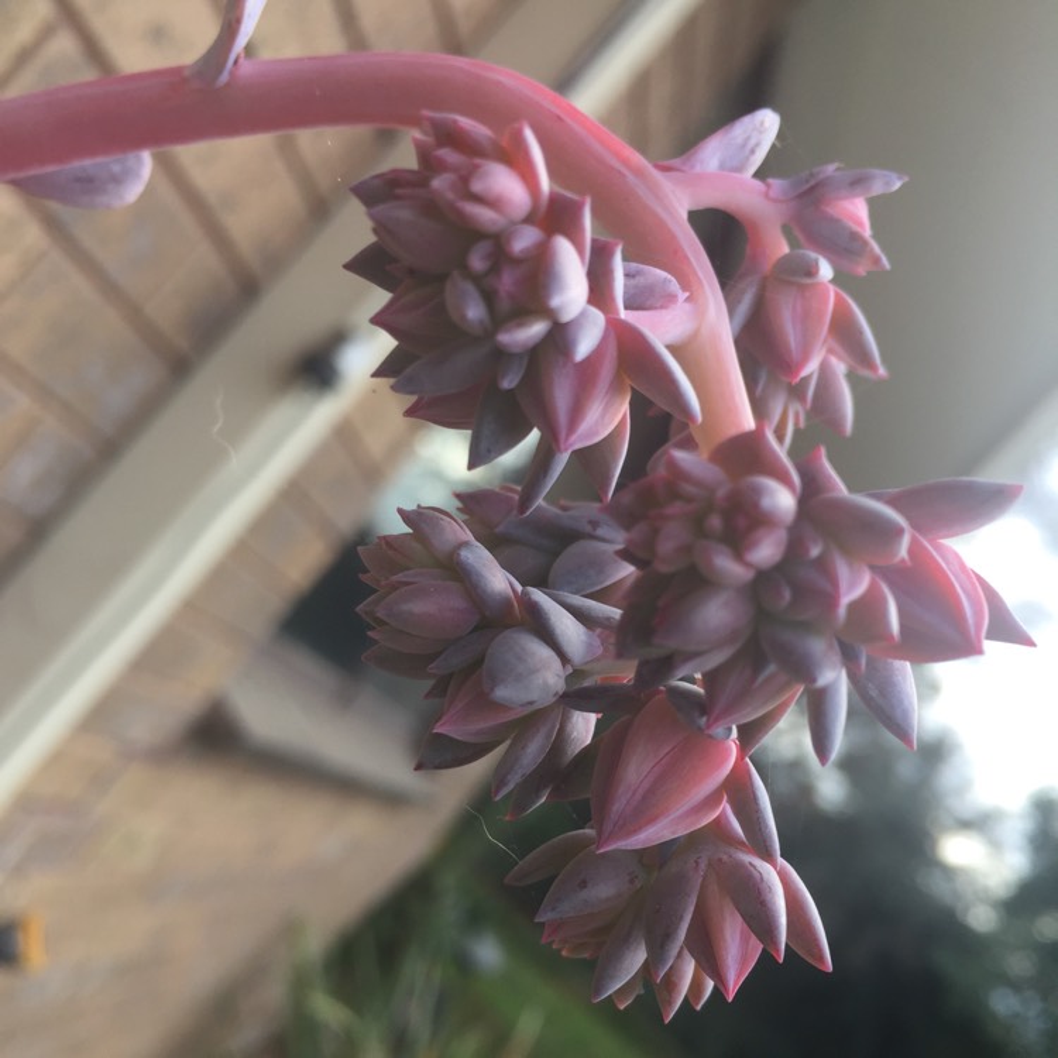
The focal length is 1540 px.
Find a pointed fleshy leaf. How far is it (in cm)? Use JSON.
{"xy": [951, 505], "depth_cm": 15.8}
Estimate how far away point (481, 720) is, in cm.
17.1
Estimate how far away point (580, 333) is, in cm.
15.7
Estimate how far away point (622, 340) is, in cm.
16.4
